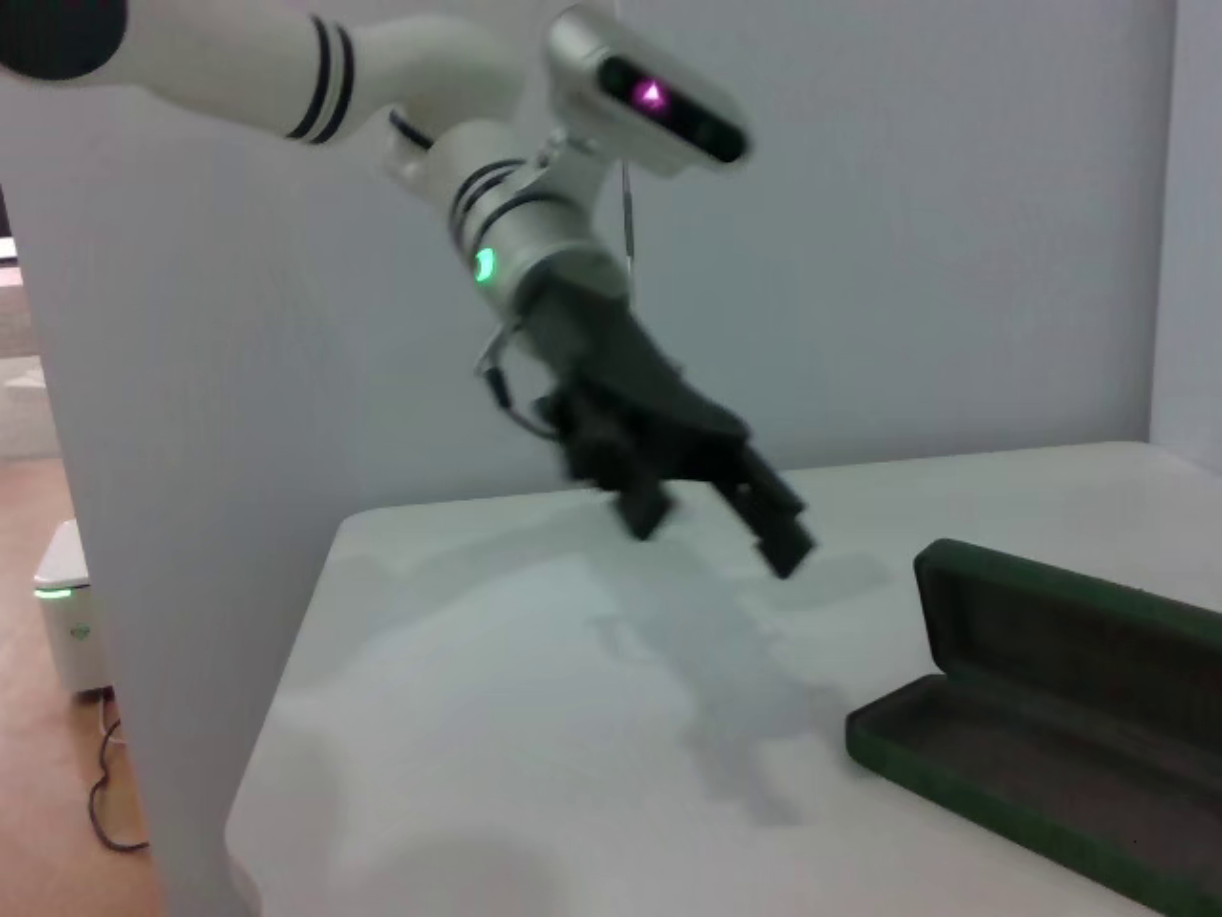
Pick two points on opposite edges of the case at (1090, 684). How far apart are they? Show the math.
Actual size: about 10.4 cm
Edge pixels: (1022, 845), (1130, 590)
Size in pixels = sqrt((1130 - 1022)^2 + (845 - 590)^2) = 277 px
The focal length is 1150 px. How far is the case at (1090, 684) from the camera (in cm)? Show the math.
Depth = focal length * actual size / size in pixels = 1150 * 10.4 / 277 = 43.2 cm
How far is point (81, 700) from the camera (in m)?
1.897
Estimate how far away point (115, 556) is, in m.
0.791
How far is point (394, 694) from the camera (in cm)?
54.5
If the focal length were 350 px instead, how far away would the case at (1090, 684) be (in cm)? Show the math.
Depth = focal length * actual size / size in pixels = 350 * 10.4 / 277 = 13.1 cm
